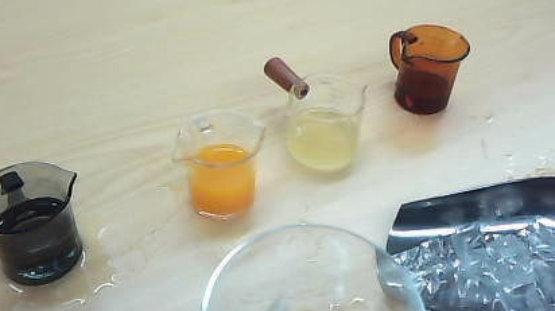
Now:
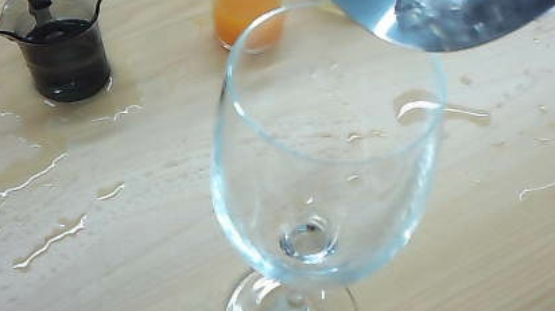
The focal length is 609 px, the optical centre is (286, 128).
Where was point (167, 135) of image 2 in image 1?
out of view
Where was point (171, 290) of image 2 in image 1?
out of view
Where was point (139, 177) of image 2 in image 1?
out of view
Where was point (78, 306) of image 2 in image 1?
out of view
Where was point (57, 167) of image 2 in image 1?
out of view
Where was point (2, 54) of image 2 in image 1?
out of view
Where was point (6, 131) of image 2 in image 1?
out of view
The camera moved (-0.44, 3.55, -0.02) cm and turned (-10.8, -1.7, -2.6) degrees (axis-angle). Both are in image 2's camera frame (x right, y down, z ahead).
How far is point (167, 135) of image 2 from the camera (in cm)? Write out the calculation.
In image 1: out of view, so can't triangulate
Depth ≈ 40.1 cm
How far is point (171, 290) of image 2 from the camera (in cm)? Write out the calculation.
In image 1: out of view, so can't triangulate
Depth ≈ 33.7 cm
